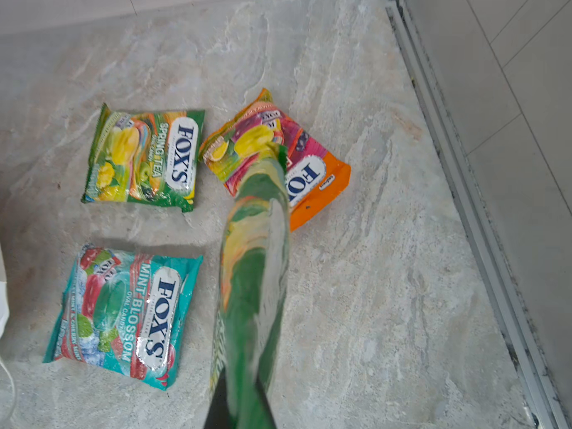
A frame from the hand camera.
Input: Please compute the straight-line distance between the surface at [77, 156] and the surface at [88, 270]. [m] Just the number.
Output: 0.177
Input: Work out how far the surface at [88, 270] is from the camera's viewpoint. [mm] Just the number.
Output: 279
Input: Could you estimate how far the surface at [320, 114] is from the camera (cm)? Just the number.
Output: 41.3
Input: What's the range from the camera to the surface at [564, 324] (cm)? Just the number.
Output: 36.4
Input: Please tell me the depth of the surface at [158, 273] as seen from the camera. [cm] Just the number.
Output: 28.7
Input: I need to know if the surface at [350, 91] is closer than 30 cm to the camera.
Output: nope
